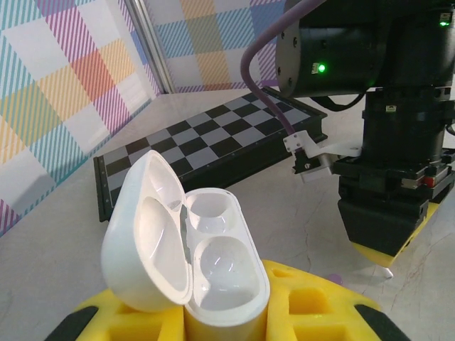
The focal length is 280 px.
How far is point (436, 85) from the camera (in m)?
0.191
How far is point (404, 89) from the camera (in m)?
0.197
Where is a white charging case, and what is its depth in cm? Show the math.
Position in the image: (178, 249)
Edges: (113, 212), (268, 298)
Apparent size = √((268 - 113)² + (298 - 212)²) = 177 px
Real size ≈ 4.0 cm
Distance from the camera = focal length × real size / apparent size = 280 × 4.0 / 177 = 6.3 cm
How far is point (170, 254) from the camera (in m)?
0.066
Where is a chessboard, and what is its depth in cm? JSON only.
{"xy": [226, 143], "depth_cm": 42.5}
